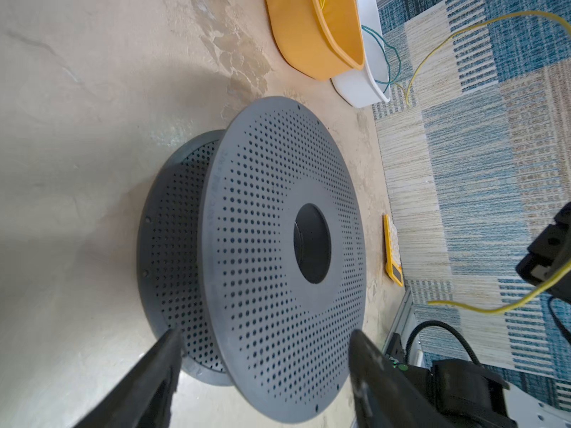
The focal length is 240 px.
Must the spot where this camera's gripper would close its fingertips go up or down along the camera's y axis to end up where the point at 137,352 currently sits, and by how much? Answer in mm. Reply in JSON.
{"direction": "down", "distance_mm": 27}

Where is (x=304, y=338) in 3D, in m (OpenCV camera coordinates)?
(0.011, 0.072, 0.151)

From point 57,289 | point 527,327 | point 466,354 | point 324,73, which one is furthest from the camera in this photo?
point 466,354

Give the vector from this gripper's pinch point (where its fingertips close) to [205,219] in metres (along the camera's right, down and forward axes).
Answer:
(-0.026, -0.046, 0.007)

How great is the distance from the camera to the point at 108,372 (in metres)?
0.121

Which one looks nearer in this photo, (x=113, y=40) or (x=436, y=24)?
(x=113, y=40)

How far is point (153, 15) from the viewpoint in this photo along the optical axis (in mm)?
164

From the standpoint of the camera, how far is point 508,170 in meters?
0.569

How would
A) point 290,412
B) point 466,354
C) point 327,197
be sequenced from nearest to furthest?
point 290,412
point 327,197
point 466,354

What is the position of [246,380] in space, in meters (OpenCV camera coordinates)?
(-0.018, 0.071, 0.110)

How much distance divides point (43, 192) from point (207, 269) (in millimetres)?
91

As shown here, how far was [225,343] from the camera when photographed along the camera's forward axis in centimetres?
10.3

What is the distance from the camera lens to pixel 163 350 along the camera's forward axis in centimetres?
8.1

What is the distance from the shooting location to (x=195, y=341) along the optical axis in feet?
0.524

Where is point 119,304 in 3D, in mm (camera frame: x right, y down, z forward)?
(-94, 48, 128)

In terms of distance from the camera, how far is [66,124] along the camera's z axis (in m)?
0.116

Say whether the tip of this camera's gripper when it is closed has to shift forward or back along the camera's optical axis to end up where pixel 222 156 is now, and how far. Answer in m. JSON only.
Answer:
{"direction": "forward", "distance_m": 0.018}

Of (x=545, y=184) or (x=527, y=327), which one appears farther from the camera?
(x=527, y=327)

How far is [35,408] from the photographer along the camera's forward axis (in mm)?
98

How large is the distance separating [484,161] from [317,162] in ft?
1.923

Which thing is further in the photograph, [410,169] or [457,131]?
[410,169]

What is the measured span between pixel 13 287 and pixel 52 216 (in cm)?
3.2

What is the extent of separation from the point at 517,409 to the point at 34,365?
0.515m

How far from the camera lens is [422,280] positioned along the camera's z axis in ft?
2.295

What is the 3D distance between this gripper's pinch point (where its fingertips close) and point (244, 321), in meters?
0.021

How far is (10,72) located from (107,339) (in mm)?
132

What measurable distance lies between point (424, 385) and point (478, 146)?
0.496 metres
